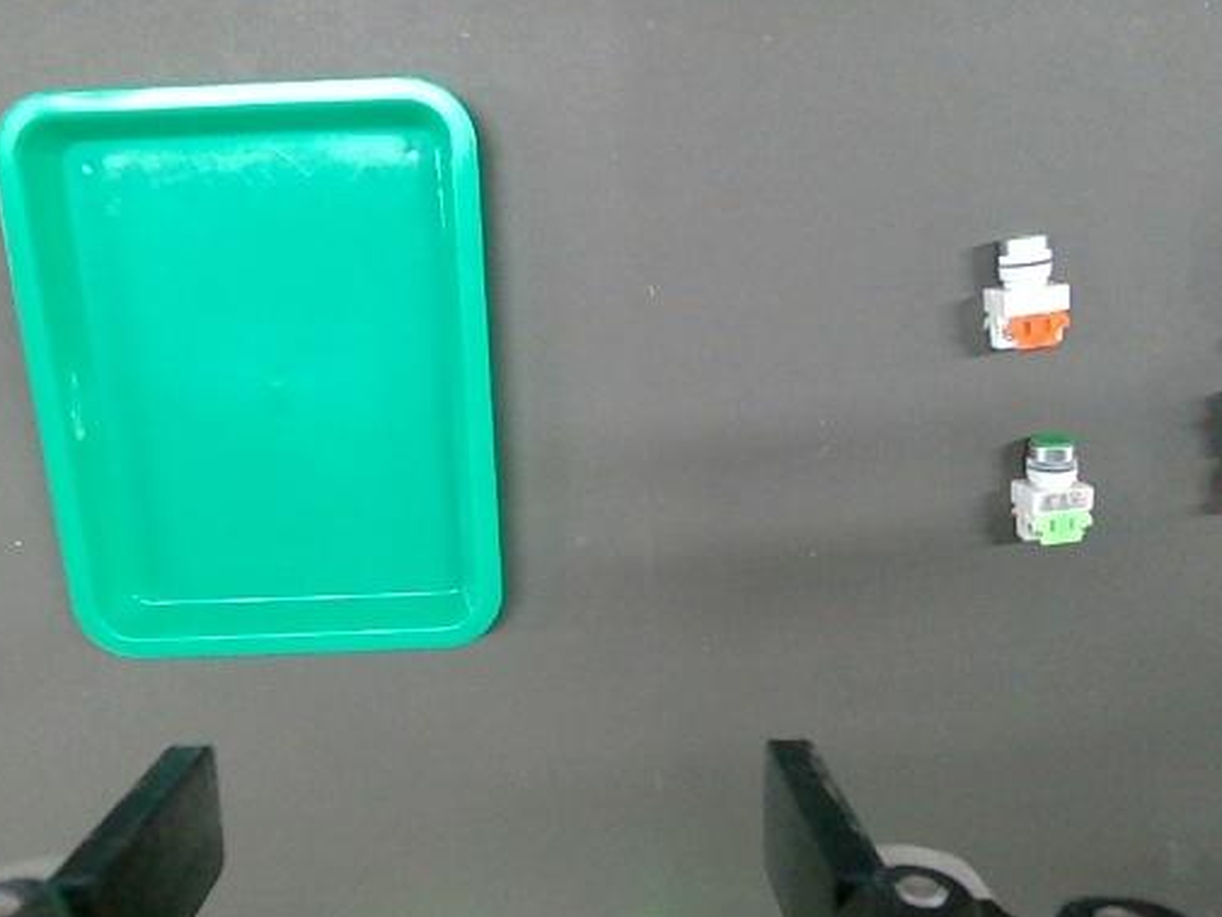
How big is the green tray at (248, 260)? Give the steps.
True size: about 33.1 cm
Edge pixels: (232, 85), (263, 653)
Size in the image = sqrt((263 - 232)^2 + (653 - 85)^2) = 569 px
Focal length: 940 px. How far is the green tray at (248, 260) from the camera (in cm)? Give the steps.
Distance = focal length * true size / size in the image = 940 * 33.1 / 569 = 54.7 cm
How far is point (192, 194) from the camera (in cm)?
53.5
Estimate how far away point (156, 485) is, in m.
0.578
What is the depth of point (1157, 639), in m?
0.613
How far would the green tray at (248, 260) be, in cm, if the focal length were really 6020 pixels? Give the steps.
Distance = focal length * true size / size in the image = 6020 * 33.1 / 569 = 350.2 cm
